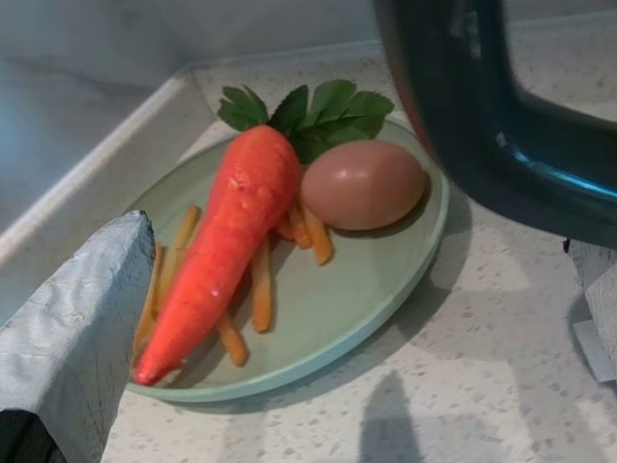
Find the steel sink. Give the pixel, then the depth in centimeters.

I don't see a steel sink.

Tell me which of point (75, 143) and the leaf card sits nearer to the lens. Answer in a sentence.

I'd need a view that shows the leaf card, and this one doesn't.

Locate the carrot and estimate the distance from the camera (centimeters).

(230, 232), 26.6 cm

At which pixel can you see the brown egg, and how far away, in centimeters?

(363, 184), 26.7 cm

